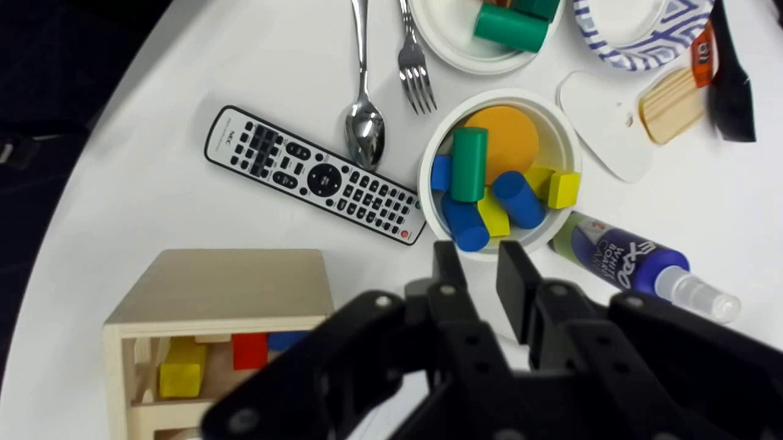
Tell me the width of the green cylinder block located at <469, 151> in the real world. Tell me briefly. I'd put it at 2.8 centimetres.
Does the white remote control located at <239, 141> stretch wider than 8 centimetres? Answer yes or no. no
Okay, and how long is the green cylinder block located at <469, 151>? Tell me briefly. Roughly 6.3 centimetres.
